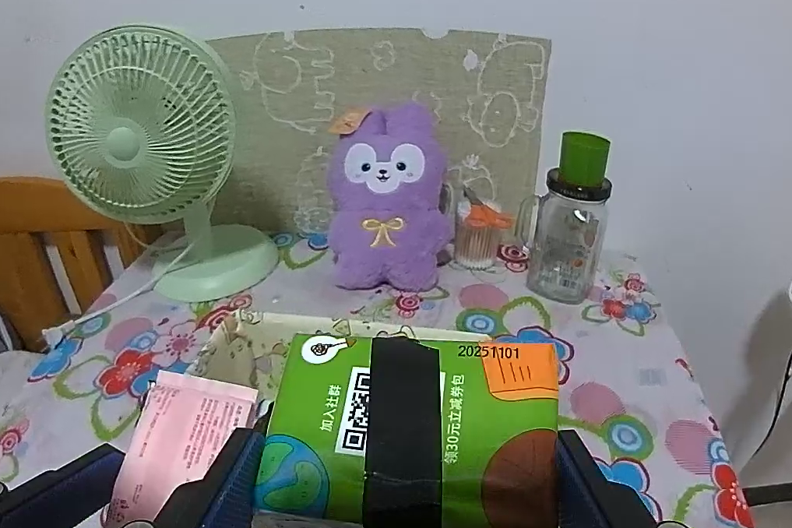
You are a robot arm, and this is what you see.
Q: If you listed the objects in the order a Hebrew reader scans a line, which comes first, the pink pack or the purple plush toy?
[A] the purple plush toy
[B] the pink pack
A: [A] the purple plush toy
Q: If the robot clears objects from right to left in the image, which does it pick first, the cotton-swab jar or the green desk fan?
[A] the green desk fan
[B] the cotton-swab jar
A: [B] the cotton-swab jar
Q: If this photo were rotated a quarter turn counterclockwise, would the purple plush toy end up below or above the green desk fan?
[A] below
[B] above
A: [B] above
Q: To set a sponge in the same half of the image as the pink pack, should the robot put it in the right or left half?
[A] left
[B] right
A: [A] left
